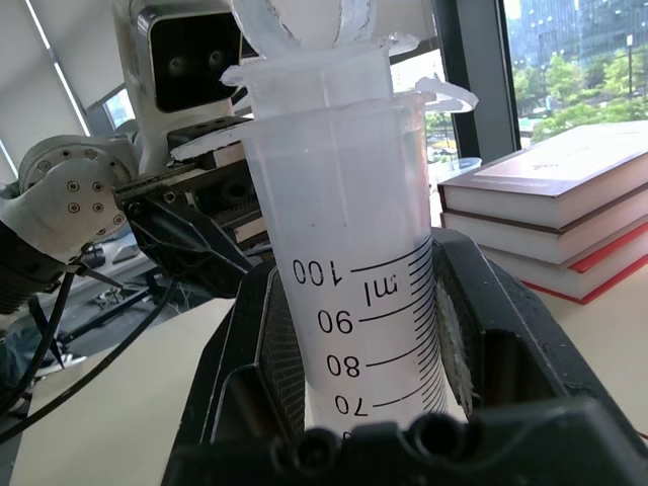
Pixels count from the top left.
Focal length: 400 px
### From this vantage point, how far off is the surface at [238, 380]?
around 0.062 m

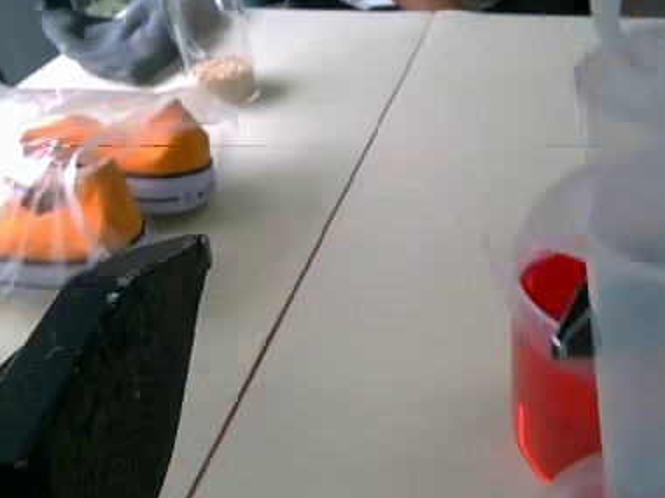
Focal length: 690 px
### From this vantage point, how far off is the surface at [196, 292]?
around 0.098 m

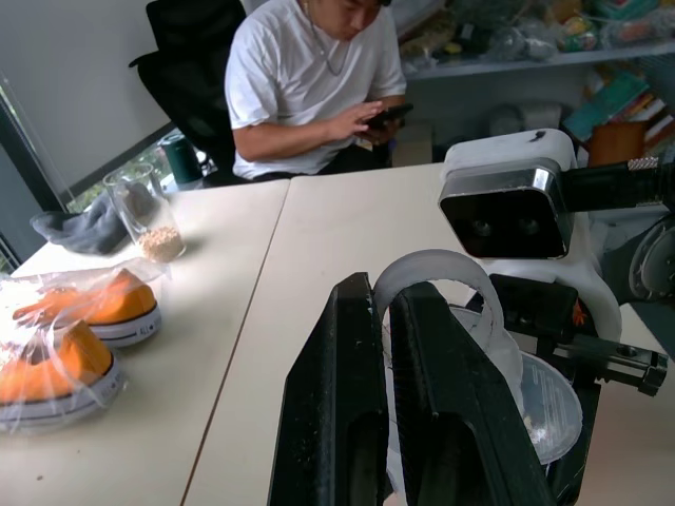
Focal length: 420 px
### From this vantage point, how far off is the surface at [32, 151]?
around 0.948 m

